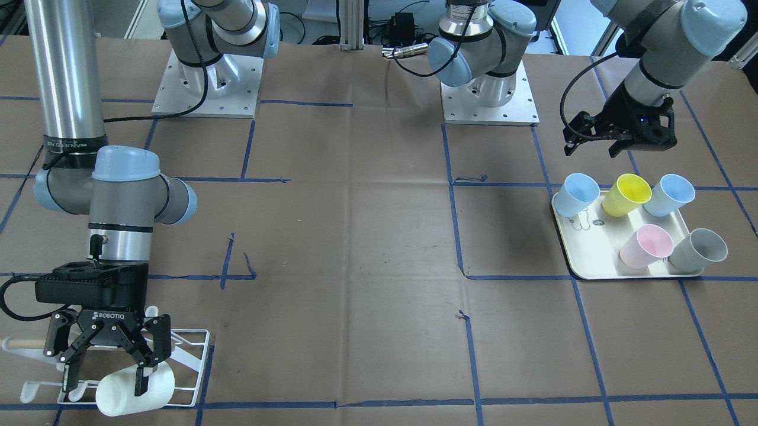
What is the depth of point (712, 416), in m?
0.757
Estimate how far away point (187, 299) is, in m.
0.817
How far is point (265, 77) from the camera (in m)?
1.132
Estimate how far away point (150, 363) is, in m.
0.538
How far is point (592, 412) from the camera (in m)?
0.747
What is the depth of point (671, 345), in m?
0.820
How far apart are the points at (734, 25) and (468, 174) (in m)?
0.551
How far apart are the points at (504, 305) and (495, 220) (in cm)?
19.9
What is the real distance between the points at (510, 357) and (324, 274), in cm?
39.9
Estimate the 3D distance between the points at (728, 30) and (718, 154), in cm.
72.7
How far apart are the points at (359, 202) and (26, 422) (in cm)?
71.0
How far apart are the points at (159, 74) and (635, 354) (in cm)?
131.0
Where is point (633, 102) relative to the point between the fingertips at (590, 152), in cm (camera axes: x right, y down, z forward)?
-0.8, -5.6, -15.0
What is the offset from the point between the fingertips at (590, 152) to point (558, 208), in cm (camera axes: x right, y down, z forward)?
-0.5, 10.7, 13.3
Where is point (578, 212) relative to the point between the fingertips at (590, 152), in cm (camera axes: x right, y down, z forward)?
4.3, 11.7, 13.4
